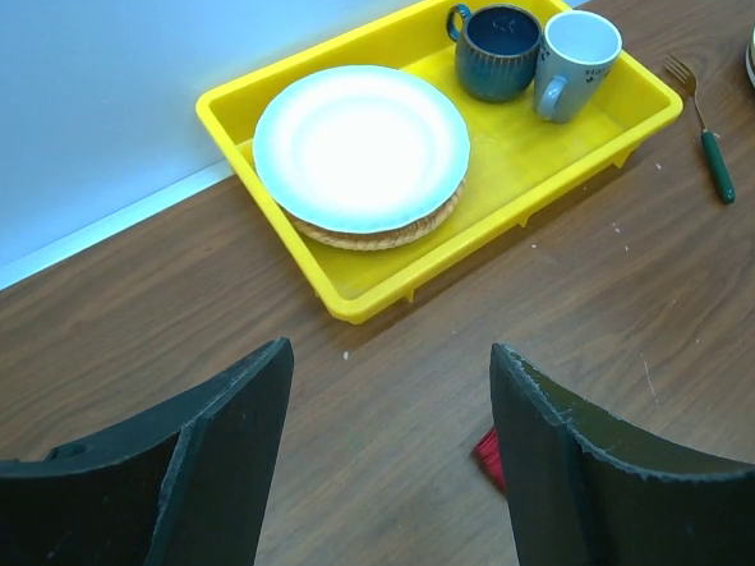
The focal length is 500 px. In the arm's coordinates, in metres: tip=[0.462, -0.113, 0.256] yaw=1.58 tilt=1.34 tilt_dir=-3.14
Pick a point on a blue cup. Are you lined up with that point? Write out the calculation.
Blue cup: pixel (498, 41)
Where the gripper would land if lowered straight down: (397, 464)
Error right in the image ≈ 0.097 m
Error up in the image ≈ 0.385 m
Image right, in the arm's axes = (cos(yaw), sin(yaw)) = (cos(1.58), sin(1.58)) = (-0.009, 1.000)
Image up, in the arm's axes = (-sin(yaw), cos(yaw)) = (-1.000, -0.009)
Move = error right · image right + error up · image up = 0.097 · (-0.009, 1.000) + 0.385 · (-1.000, -0.009) = (-0.386, 0.094) m
Goal = tip + move = (0.462, -0.113) + (-0.386, 0.094) = (0.076, -0.019) m
Length of the move = √((-0.386)² + 0.094²) = 0.397 m
Lined up (within 0.02 m)? 0.397 ≥ 0.02, so no
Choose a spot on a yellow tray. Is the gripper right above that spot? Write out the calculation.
Yellow tray: pixel (529, 160)
Where the gripper would land if lowered straight down: (397, 464)
Error right in the image ≈ 0.126 m
Error up in the image ≈ 0.278 m
Image right, in the arm's axes = (cos(yaw), sin(yaw)) = (cos(1.58), sin(1.58)) = (-0.009, 1.000)
Image up, in the arm's axes = (-sin(yaw), cos(yaw)) = (-1.000, -0.009)
Move = error right · image right + error up · image up = 0.126 · (-0.009, 1.000) + 0.278 · (-1.000, -0.009) = (-0.279, 0.123) m
Goal = tip + move = (0.462, -0.113) + (-0.279, 0.123) = (0.183, 0.010) m
Length of the move = √((-0.279)² + 0.123²) = 0.305 m
Lined up (within 0.02 m)? 0.305 ≥ 0.02, so no
